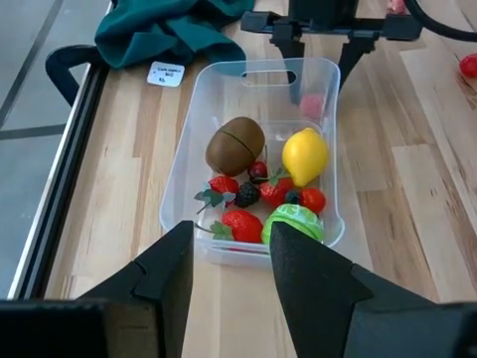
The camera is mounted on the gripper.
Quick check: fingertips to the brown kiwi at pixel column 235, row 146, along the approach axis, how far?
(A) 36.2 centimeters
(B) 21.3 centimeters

(B)

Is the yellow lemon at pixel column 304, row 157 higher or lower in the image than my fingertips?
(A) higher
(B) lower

(A)

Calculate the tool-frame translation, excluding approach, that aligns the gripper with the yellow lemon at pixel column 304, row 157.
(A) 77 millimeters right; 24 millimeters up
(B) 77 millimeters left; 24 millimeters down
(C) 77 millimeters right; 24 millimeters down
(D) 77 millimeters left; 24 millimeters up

(C)

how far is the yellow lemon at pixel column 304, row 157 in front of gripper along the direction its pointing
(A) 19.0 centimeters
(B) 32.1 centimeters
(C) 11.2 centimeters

(A)

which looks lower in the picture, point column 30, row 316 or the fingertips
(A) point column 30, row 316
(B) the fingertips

(A)

